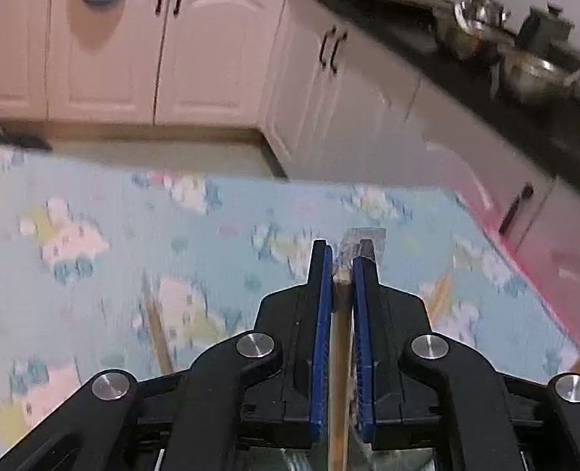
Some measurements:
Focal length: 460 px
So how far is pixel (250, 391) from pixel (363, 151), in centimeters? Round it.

Roughly 109 cm

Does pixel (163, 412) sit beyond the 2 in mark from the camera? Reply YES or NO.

YES

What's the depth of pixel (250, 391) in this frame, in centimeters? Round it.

Roughly 8 cm

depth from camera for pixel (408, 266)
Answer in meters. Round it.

Roughly 0.59 m

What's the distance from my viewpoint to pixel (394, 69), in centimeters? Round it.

Roughly 97 cm

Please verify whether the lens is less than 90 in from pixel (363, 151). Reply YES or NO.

YES

